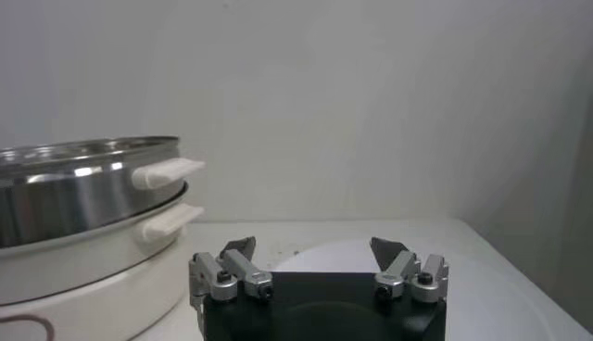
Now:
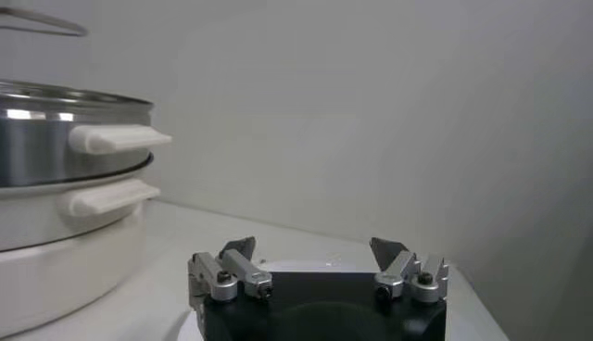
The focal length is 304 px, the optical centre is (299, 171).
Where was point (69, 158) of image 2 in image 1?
[134, 196]
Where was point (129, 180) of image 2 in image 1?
[177, 205]
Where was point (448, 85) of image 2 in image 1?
[425, 65]
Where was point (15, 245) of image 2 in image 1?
[109, 272]
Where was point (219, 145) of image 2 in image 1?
[233, 161]
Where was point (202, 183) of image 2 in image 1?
[224, 197]
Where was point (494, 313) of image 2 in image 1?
[509, 257]
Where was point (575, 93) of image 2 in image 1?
[537, 48]
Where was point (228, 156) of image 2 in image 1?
[243, 168]
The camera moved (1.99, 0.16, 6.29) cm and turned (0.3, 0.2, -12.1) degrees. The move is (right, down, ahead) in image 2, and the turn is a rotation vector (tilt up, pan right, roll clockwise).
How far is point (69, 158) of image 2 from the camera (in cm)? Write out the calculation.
Match in image 1: (134, 196)
Lens distortion: small
With the camera's turn undone = (134, 196) rotated by (-0.3, -0.2, 12.1) degrees = (131, 162)
Shift in x = 131 - 69 = 62 px
Pixels from centre = 131 - 299 = -168 px
Depth = (focal length * move right - pixels from centre * move ahead) / shift = (304 * 1.99 - (-168) * 6.29) / 62 = (604.96 - (-1056.72)) / 62 = 1661.68 / 62 = 26.8 cm
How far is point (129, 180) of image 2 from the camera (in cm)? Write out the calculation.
Match in image 1: (177, 205)
Lens distortion: small
With the camera's turn undone = (177, 205) rotated by (-0.3, -0.2, 12.1) degrees = (171, 180)
Shift in x = 171 - 129 = 42 px
Pixels from centre = 171 - 299 = -128 px
Depth = (focal length * move right - pixels from centre * move ahead) / shift = (304 * 1.99 - (-128) * 6.29) / 42 = (604.96 - (-805.12)) / 42 = 1410.08 / 42 = 33.6 cm
